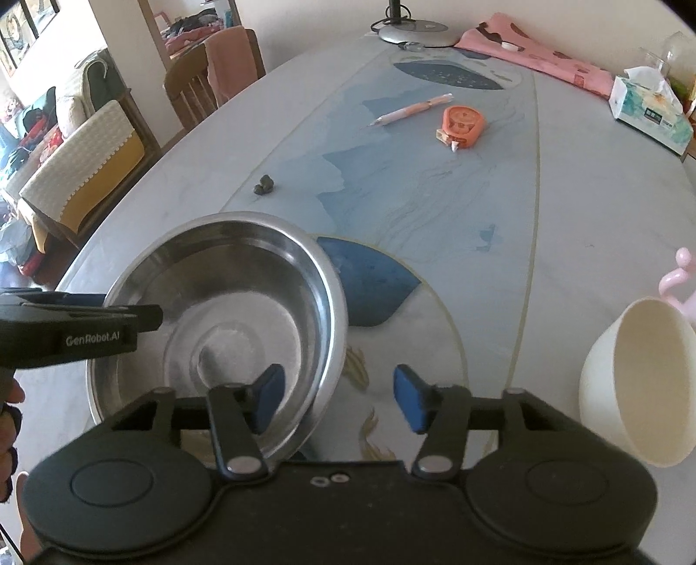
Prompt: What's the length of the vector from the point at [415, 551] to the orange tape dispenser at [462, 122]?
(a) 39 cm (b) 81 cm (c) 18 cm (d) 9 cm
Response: a

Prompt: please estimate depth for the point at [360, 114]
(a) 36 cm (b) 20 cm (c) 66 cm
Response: a

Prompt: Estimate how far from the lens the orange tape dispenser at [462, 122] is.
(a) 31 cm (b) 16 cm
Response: a

